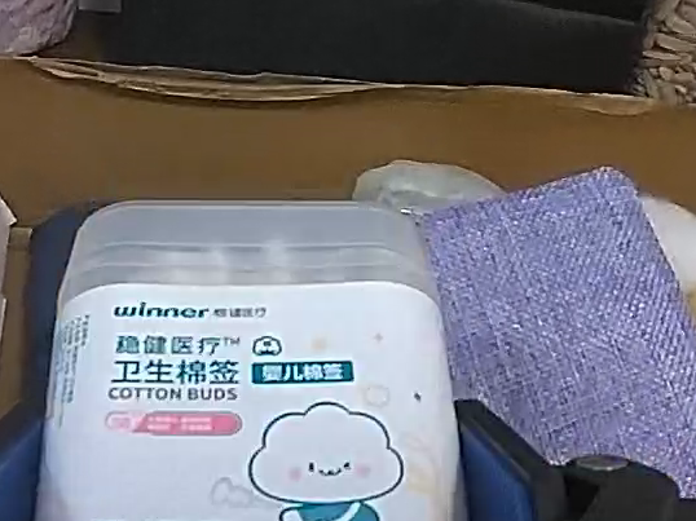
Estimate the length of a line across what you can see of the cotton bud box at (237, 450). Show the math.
Physical span ~ 5.7 cm
Endpoints: (42, 446), (457, 455)
Span in the image = sqrt((457 - 42)**2 + (455 - 446)**2) = 415 px
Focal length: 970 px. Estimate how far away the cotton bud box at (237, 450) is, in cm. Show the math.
Distance from the camera = focal length * physical span / span in the image = 970 * 5.7 / 415 = 13.3 cm
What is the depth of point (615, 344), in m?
0.225
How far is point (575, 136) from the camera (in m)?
0.334
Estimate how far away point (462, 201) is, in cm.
28.5
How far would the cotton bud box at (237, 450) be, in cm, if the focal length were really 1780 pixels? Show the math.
Distance from the camera = focal length * physical span / span in the image = 1780 * 5.7 / 415 = 24.4 cm
